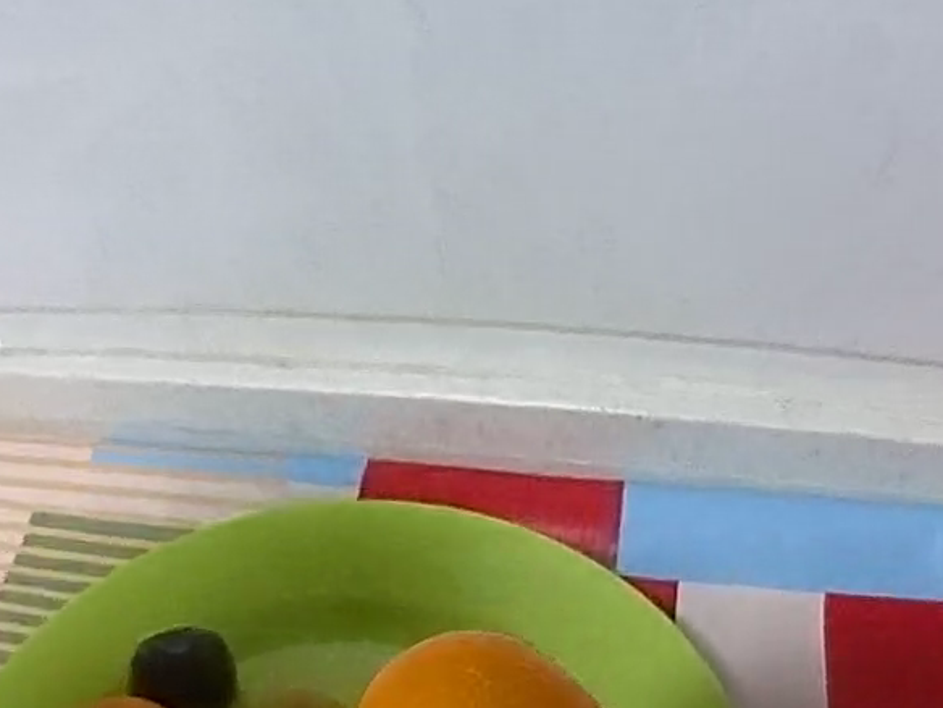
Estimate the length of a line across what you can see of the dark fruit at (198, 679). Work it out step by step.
Actual size ≈ 3.0 cm
Edges: (141, 642), (233, 702)
Size in the image = sqrt((233 - 141)^2 + (702 - 642)^2) = 110 px
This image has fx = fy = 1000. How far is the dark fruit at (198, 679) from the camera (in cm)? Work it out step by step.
Depth = focal length * actual size / size in the image = 1000 * 3.0 / 110 = 27.3 cm
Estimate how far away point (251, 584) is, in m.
0.297
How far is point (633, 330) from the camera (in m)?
0.305
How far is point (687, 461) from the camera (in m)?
0.313
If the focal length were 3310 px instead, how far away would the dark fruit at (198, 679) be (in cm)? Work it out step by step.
Depth = focal length * actual size / size in the image = 3310 * 3.0 / 110 = 90.3 cm
